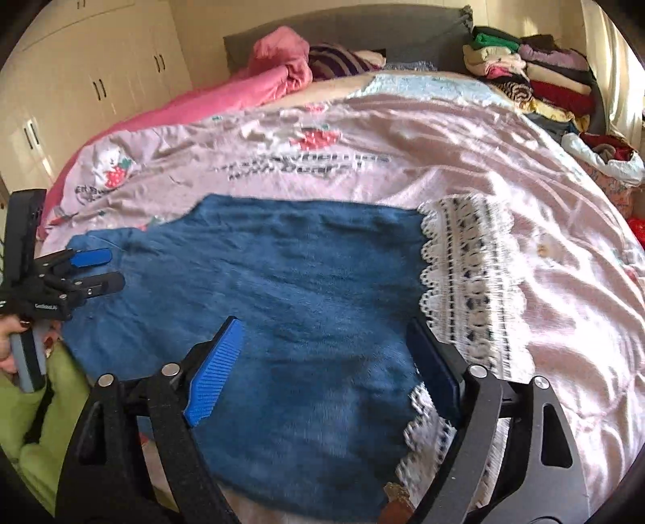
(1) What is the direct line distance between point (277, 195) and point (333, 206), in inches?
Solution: Approximately 3.5 in.
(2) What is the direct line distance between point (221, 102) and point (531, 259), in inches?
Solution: Approximately 37.0 in.
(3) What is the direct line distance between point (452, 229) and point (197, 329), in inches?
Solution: Approximately 7.3 in.
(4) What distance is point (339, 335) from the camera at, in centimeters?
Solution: Approximately 13.5 cm.
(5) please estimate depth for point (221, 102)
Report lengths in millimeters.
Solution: Approximately 701 mm.
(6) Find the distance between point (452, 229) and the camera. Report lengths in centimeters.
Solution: Approximately 15.0 cm.
